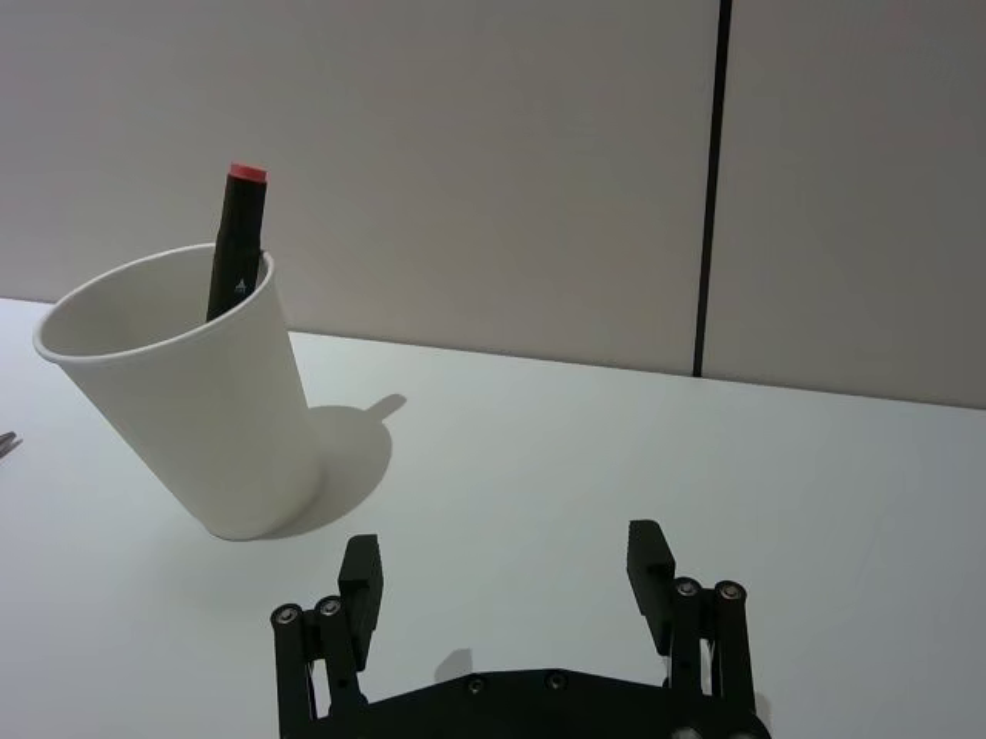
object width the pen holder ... 81 millimeters
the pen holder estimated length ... 137 millimeters
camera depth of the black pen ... 245 millimeters
